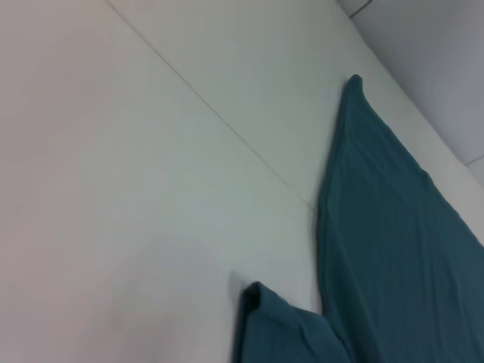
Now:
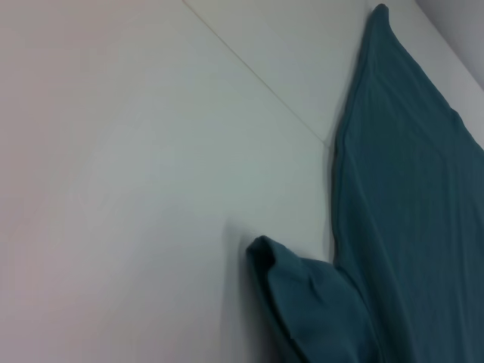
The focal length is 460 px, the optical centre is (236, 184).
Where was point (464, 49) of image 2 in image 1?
[431, 112]
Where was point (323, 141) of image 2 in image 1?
[307, 204]
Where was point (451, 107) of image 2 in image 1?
[421, 167]
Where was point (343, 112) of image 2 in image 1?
[324, 176]
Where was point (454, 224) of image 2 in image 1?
[429, 280]
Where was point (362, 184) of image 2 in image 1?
[344, 244]
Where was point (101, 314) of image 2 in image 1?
out of view
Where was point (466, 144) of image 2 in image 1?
[436, 202]
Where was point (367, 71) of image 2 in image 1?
[345, 137]
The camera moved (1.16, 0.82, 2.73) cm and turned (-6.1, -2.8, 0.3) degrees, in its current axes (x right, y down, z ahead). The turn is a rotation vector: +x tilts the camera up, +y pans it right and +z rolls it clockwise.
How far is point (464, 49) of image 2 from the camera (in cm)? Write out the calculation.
Same point in image 1: (431, 112)
Lens distortion: small
With the camera's turn undone = (431, 112) rotated by (6.1, 2.8, -0.3) degrees = (463, 57)
Disparity in y = 57 - 49 = 8 px, too small to triangulate
Depth: about 84.0 cm
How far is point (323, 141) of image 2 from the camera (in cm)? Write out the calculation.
Same point in image 1: (307, 204)
Lens distortion: small
With the camera's turn undone = (307, 204) rotated by (6.1, 2.8, -0.3) degrees = (330, 154)
Disparity in y = 154 - 141 = 13 px
Pixels from centre = 154 - 184 = -30 px
Depth = (focal length * move down - pixels from centre * move ahead) / disparity = (460 * 0.82 - (-30) * 2.73) / 13 = (377.2 - (-81.9)) / 13 = 459.1 / 13 = 35.3 cm
